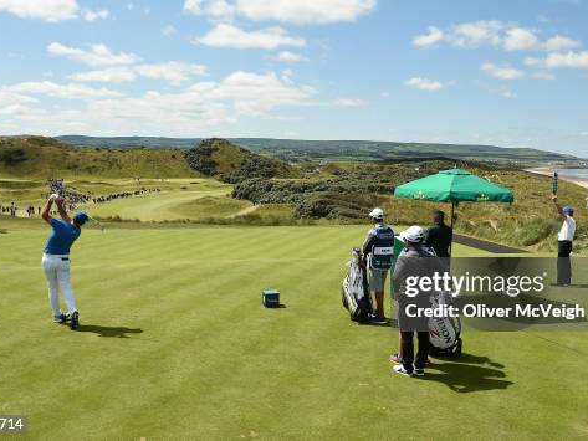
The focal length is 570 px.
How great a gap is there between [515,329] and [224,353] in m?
5.82

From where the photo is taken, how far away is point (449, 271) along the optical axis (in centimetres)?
979

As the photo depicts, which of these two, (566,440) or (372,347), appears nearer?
(566,440)

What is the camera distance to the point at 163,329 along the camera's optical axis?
11.5m

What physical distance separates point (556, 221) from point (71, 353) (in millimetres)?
25089

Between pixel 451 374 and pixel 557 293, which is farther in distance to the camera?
pixel 557 293

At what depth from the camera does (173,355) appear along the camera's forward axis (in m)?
9.98

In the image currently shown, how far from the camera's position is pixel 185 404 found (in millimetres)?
7989

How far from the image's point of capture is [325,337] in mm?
11062

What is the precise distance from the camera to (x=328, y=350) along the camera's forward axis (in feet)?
33.6

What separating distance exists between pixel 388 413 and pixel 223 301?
6827mm

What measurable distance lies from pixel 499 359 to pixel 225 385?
477 cm

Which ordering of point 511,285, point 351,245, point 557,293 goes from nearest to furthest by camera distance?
point 511,285, point 557,293, point 351,245

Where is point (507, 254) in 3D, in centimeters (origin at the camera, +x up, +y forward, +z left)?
(-138, 2310, -878)

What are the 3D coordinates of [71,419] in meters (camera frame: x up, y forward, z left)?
(-2.54, 7.46, 2.84)

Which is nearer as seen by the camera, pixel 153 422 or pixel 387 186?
pixel 153 422

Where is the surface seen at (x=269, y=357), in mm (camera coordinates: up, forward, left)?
(-2370, 9947, 427)

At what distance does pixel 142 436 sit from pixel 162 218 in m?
56.8

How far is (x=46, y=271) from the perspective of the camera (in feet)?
37.7

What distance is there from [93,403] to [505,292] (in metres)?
7.45

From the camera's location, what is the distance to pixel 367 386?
28.4 feet

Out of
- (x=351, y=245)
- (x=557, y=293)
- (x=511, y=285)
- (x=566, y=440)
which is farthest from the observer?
(x=351, y=245)

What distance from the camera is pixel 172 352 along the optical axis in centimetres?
1018
